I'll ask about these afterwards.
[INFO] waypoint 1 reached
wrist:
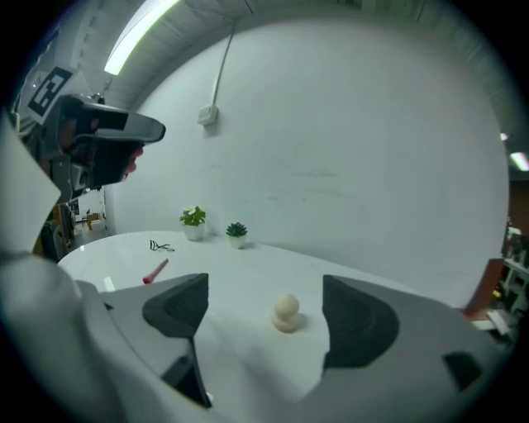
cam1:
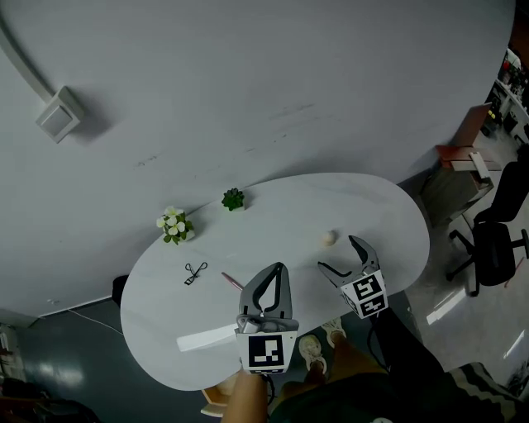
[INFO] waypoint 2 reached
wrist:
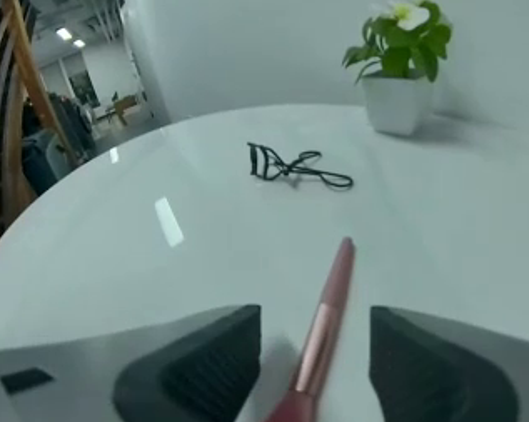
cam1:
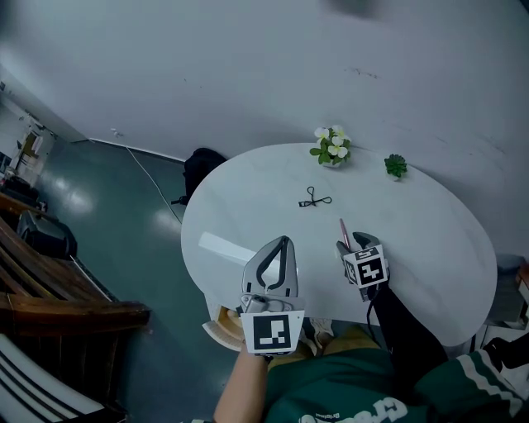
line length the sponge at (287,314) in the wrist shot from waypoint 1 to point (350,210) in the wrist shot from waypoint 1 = 359 mm
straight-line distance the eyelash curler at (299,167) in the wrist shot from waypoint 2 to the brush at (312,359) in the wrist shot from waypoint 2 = 183 mm
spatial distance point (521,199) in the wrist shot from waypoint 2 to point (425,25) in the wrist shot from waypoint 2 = 178 mm
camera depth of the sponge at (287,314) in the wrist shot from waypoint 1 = 140 mm
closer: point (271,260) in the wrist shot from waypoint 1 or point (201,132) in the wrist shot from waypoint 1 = Point (271,260) in the wrist shot from waypoint 1
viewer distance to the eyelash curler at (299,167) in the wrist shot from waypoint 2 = 252 mm
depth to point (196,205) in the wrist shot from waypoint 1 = 581 mm
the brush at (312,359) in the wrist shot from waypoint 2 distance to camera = 109 mm
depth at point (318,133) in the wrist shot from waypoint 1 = 360 mm
